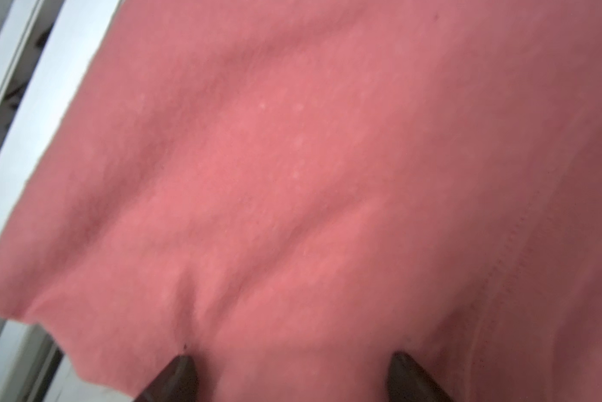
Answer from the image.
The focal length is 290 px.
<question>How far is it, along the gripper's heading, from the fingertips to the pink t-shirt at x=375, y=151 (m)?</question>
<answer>roughly 0.025 meters</answer>
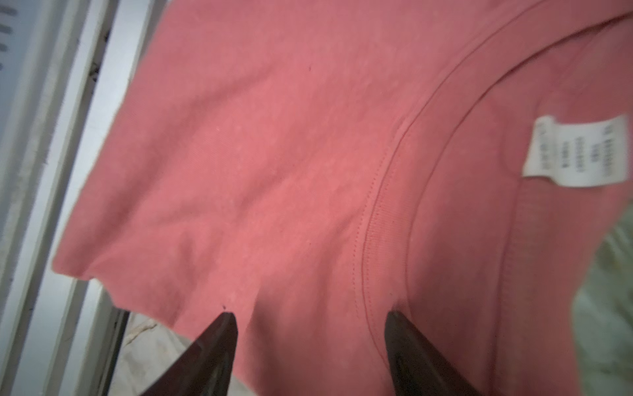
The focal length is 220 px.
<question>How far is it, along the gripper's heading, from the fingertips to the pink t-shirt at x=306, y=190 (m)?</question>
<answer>roughly 0.037 meters</answer>
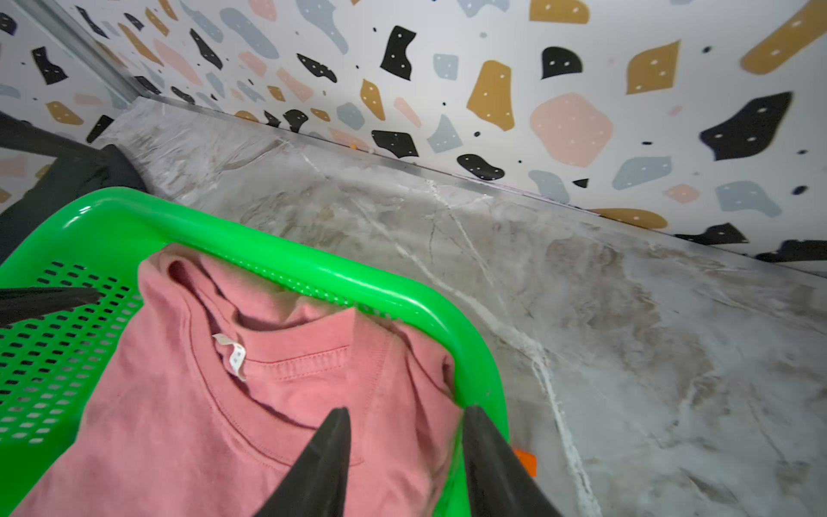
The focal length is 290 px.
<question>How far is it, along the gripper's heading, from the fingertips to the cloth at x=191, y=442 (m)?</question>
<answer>roughly 0.053 meters</answer>
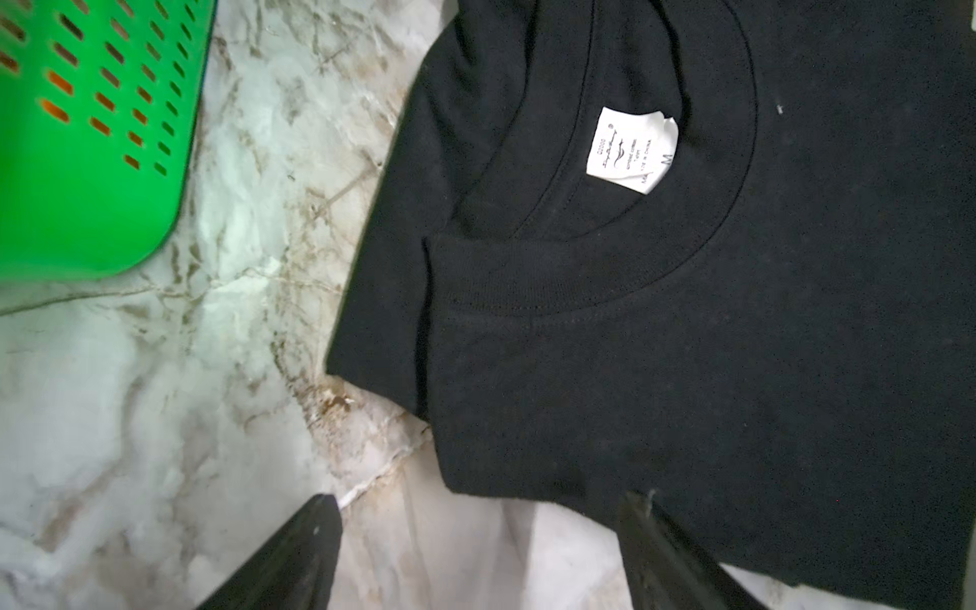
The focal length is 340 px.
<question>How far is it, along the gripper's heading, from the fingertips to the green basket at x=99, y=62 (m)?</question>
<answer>roughly 0.067 meters</answer>
